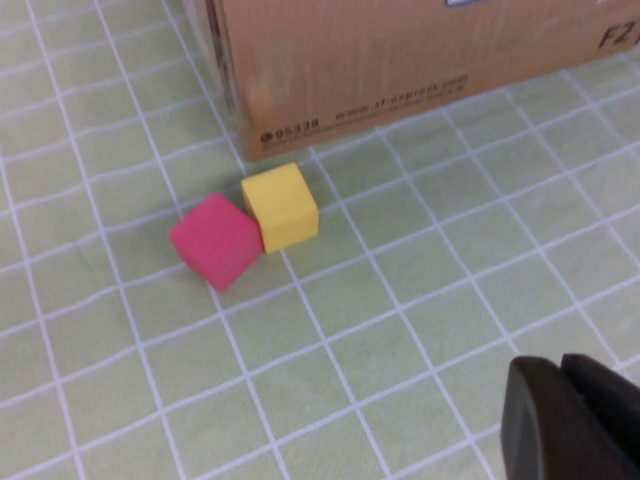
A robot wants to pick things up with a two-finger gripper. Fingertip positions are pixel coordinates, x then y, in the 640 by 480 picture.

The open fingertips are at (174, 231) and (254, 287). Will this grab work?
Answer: Yes

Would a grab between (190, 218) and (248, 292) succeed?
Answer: Yes

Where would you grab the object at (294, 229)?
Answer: [[209, 299], [323, 212]]

